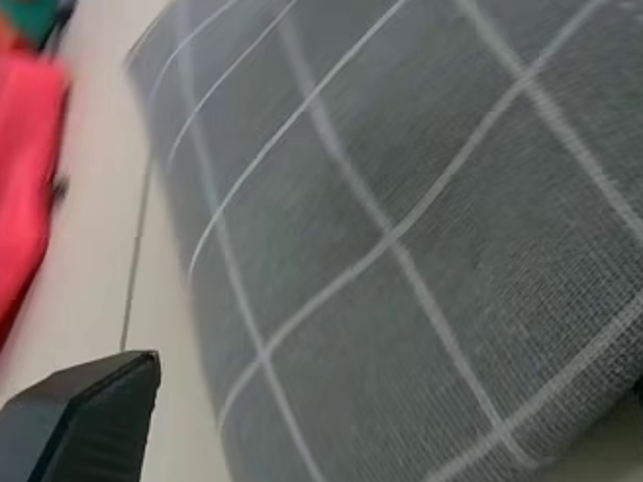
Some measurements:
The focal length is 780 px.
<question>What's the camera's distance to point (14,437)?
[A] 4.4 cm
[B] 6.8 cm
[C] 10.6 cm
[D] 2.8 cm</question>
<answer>[B] 6.8 cm</answer>
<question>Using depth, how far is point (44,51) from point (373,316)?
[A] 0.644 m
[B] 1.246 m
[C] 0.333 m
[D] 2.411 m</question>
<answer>[A] 0.644 m</answer>
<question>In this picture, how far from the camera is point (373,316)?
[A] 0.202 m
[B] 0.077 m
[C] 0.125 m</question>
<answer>[C] 0.125 m</answer>
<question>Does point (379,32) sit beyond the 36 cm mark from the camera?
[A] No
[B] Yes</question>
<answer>[A] No</answer>
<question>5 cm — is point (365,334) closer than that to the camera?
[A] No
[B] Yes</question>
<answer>[A] No</answer>
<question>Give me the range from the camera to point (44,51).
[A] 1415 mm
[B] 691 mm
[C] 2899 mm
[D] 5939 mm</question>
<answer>[B] 691 mm</answer>
